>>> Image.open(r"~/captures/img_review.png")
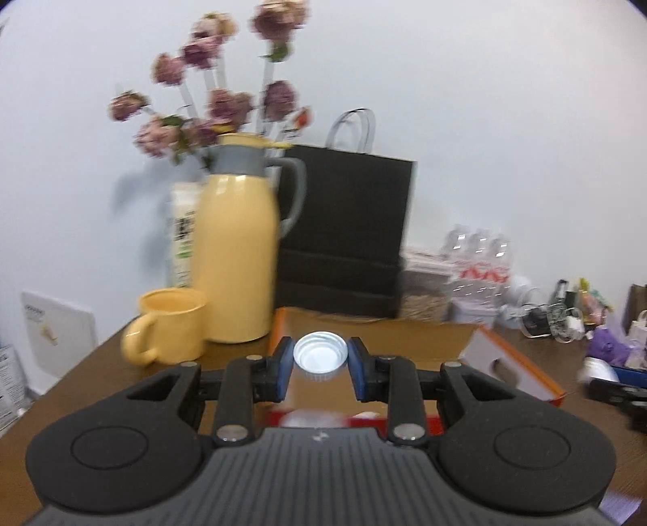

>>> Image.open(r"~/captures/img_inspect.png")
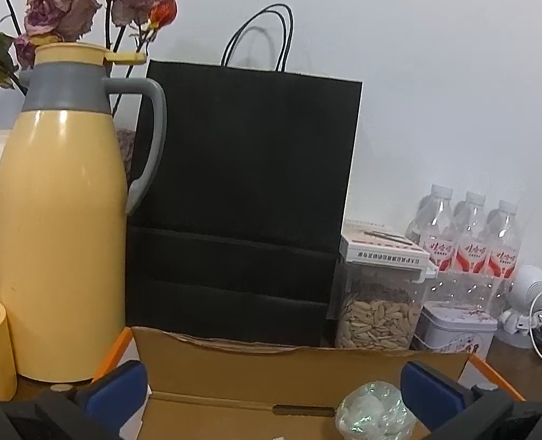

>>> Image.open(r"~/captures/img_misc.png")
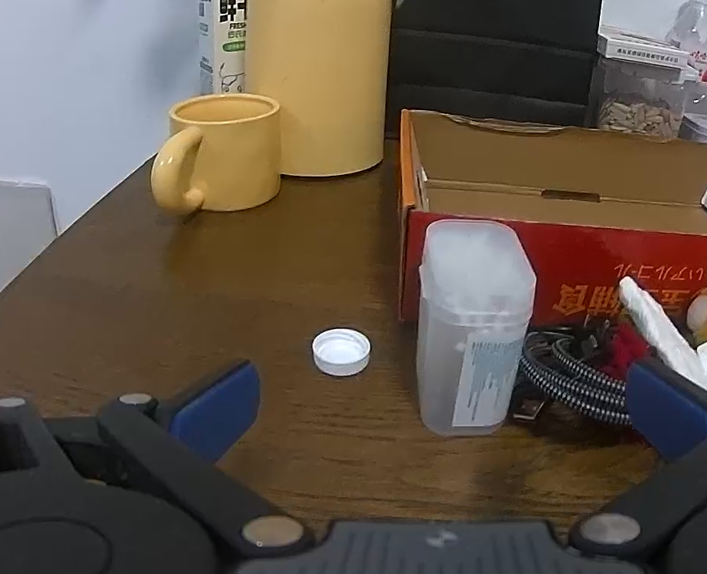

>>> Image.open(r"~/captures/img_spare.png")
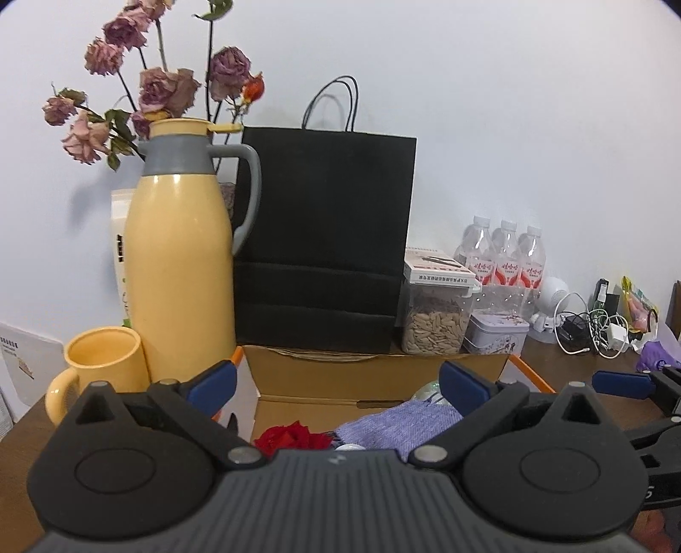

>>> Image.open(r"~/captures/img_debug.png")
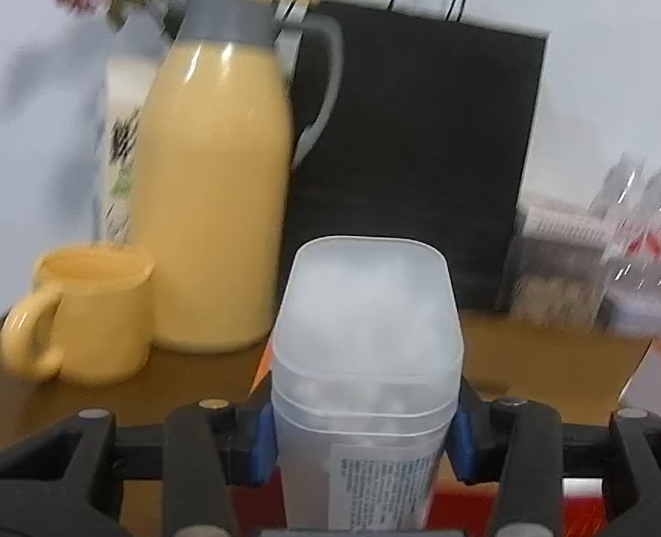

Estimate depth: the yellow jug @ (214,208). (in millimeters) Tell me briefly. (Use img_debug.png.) Looks like 429 mm.
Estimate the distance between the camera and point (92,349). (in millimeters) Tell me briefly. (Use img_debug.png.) About 376 mm from the camera.
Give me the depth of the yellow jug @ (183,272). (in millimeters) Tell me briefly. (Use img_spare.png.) It's 306 mm away.
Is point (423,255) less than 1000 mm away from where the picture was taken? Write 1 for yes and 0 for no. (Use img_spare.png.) 1
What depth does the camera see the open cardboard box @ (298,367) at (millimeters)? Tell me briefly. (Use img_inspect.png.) It's roughly 331 mm from the lens.
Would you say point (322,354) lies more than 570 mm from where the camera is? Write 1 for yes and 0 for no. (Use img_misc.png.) 0
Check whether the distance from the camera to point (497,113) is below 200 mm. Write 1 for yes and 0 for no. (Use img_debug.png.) 0
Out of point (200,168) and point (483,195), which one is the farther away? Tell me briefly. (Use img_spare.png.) Looks like point (483,195).
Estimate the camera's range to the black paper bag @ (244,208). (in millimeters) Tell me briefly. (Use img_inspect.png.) It's about 457 mm away.
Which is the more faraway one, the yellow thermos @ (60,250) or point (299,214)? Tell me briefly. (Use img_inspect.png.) Probably point (299,214).
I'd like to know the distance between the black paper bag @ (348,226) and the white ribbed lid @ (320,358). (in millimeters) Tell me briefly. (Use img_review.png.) 445 mm
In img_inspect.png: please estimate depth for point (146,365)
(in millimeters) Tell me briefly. Depth: 321 mm.
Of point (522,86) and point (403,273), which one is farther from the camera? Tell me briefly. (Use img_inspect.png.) Point (522,86) sits farther back.
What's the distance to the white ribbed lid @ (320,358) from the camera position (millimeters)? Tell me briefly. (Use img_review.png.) I'd say 134 mm.
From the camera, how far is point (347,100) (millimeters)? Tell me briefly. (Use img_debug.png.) About 549 mm.
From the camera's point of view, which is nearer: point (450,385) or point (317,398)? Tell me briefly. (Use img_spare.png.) Point (450,385), I think.
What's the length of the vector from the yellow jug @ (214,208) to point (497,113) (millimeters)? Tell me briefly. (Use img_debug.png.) It comes to 298 mm.
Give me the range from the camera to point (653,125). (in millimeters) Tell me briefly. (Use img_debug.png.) Roughly 613 mm from the viewpoint.
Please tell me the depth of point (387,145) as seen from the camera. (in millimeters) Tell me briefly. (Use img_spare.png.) Roughly 408 mm.
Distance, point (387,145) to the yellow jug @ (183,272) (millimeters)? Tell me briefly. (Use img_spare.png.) ~311 mm
